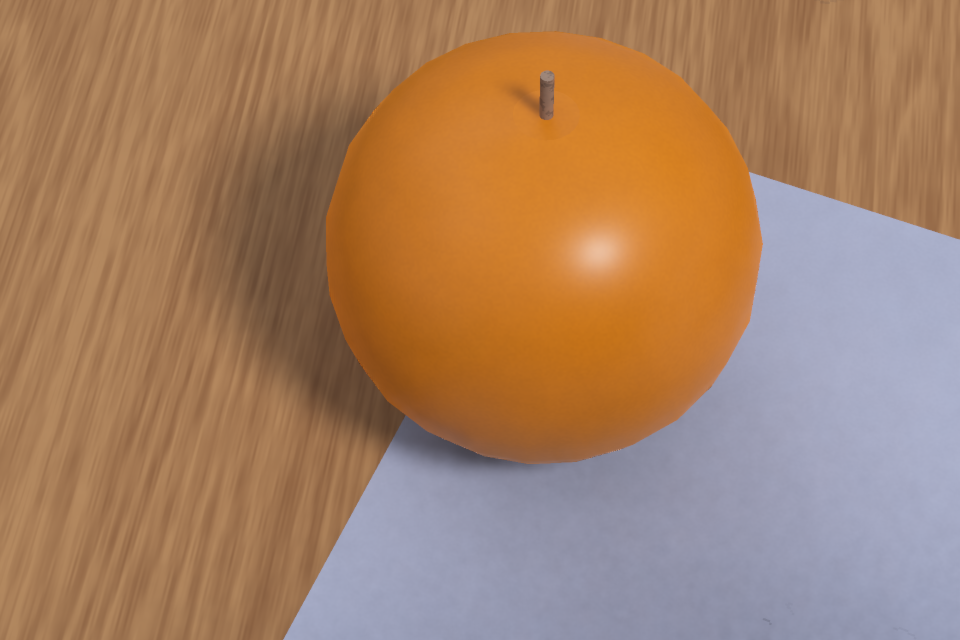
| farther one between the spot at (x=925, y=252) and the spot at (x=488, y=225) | The spot at (x=925, y=252). |
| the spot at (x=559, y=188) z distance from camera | 15.5 inches. |
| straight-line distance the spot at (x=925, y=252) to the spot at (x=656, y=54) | 3.1 inches. |
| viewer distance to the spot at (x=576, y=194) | 15.5 inches. |
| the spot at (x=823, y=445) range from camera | 17.8 inches. |
